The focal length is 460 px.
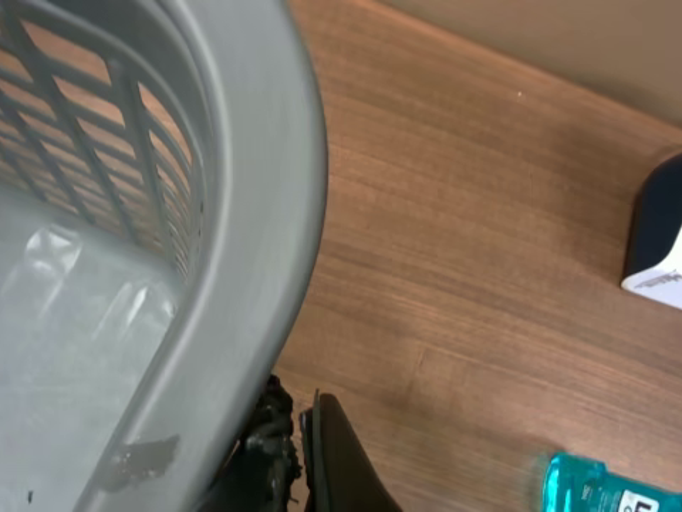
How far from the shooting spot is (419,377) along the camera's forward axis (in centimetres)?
36.2

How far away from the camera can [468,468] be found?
1.162 feet

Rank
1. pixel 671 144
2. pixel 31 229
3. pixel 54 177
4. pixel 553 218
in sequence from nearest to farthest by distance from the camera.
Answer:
pixel 54 177 → pixel 31 229 → pixel 553 218 → pixel 671 144

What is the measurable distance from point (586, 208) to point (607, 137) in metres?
0.076

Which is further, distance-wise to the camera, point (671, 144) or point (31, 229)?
point (671, 144)

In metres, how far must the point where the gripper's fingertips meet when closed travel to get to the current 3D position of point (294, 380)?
0.255

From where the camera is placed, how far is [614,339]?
0.401m

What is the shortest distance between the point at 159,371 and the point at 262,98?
4.6cm

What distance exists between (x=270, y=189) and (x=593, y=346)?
15.73 inches

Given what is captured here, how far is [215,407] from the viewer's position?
67mm

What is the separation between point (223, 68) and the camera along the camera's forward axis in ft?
0.243

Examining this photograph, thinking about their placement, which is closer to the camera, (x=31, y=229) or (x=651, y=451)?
(x=31, y=229)

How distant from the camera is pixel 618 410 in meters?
0.389

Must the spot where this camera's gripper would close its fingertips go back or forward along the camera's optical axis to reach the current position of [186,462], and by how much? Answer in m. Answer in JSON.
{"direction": "back", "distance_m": 0.029}

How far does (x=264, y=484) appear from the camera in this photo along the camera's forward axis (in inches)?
2.39

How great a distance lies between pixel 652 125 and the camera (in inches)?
17.95

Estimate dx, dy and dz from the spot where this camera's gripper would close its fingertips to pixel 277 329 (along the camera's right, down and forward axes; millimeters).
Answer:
(-1, -23, -24)

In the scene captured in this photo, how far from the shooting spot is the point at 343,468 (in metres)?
0.065

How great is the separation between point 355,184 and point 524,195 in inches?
5.90

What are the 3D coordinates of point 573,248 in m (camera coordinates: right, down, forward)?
(0.198, -0.007, 0.412)

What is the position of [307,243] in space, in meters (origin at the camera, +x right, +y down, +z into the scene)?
(-0.005, -0.002, 0.073)

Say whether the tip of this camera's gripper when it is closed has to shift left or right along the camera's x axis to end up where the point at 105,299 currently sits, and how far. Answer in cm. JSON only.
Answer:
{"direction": "left", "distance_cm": 15.1}

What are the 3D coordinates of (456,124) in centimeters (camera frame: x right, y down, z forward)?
(10.1, -11.6, 41.6)

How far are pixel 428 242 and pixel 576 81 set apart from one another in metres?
0.224

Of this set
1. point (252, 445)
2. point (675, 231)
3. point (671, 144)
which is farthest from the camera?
point (671, 144)

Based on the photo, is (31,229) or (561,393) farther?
(561,393)

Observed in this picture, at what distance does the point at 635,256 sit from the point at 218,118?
41.8 cm
